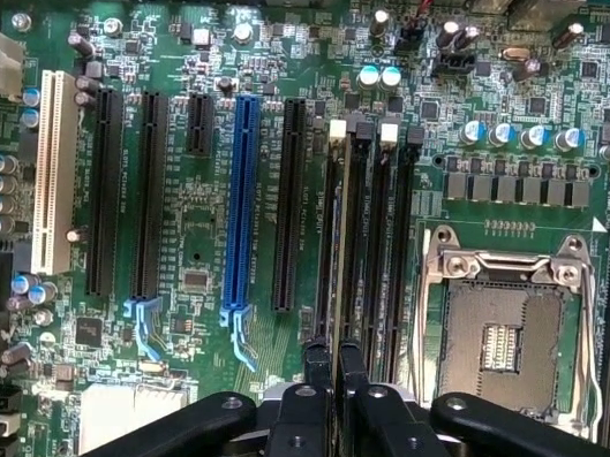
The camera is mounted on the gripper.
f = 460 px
How far do you reckon the point at <366, 231> is from the empty processor socket at <503, 333>?
(A) 2.9 in
(B) 1.4 in
A
Tell me the distance from the viewpoint to the point at <69, 71>.
(A) 3.7 in
(B) 7.8 in
(C) 35.3 in
(D) 16.6 in
B
Compute the depth of the empty processor socket at <503, 333> in camera coordinates.
(A) 21.5 in
(B) 7.7 in
(C) 12.9 in
B
Give me the depth of the point at <89, 339>.
(A) 5.2 in
(B) 7.9 in
B
How far away does the point at <592, 182> sit from the point where this was shot?
(A) 4.3 in
(B) 25.1 in
(C) 7.7 in
(D) 13.9 in
C
What's the distance from my viewpoint to the point at <84, 212>?
(A) 7.9 in
(B) 4.2 in
(C) 2.2 in
A
